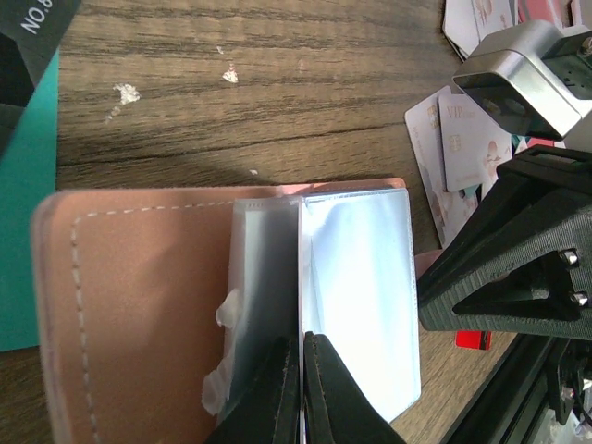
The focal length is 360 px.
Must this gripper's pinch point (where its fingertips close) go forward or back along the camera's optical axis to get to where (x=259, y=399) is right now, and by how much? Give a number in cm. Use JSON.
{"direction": "back", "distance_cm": 3.4}

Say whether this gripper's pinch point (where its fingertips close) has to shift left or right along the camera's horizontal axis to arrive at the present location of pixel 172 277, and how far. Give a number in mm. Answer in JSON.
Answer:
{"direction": "left", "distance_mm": 34}

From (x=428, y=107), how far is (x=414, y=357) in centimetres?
12.7

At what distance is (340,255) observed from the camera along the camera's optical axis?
5.39 inches

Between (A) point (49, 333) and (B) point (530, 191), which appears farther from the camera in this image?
(B) point (530, 191)

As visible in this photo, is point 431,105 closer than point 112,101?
No

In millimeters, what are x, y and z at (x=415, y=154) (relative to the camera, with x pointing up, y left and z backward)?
(36, -59, -184)

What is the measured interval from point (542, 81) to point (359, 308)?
10.6 centimetres

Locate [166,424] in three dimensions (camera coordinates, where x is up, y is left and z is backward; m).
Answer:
(-0.052, 0.035, -0.094)

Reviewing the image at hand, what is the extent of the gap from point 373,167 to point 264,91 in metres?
0.06

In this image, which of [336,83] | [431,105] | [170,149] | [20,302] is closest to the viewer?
[20,302]

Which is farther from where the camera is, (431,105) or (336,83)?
(431,105)

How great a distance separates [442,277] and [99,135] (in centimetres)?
14.4

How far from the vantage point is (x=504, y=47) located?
0.13m

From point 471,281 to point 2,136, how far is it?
6.41 inches

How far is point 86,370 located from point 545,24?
0.17 m

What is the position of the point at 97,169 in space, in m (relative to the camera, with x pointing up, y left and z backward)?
(0.014, 0.049, -0.088)

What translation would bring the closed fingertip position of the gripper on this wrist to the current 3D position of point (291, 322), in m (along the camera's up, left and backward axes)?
(0.005, 0.003, -0.015)

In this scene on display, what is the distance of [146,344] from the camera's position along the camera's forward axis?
0.09 metres

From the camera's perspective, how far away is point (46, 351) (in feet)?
0.26

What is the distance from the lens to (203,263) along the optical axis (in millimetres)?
102

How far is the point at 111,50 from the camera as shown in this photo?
90 mm

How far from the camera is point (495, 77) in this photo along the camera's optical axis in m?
0.13

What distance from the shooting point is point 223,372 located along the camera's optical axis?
3.99 inches

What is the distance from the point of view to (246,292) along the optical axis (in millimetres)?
101

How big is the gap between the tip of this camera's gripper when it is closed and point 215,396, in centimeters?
2.9

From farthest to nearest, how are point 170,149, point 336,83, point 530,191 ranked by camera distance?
point 530,191, point 336,83, point 170,149
